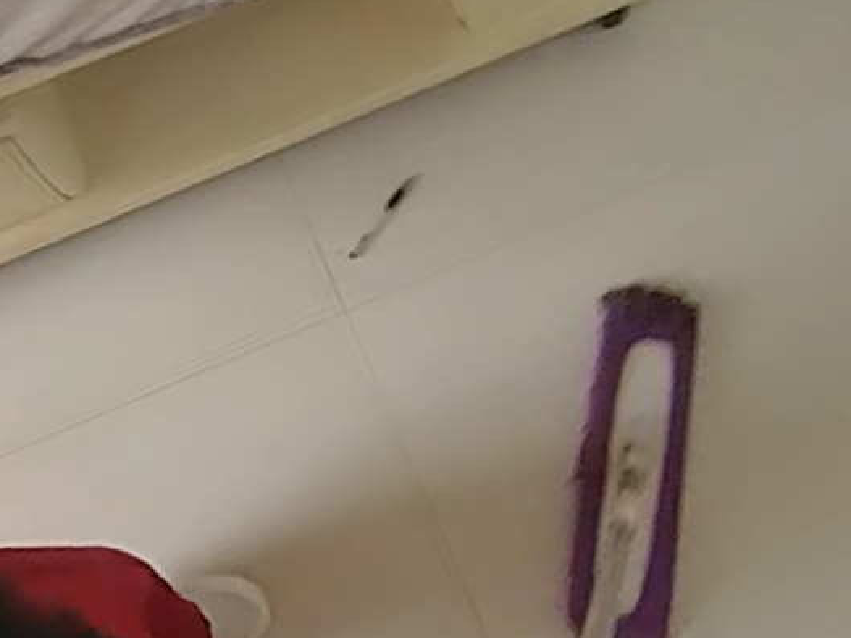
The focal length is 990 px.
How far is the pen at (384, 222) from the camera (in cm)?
127.8
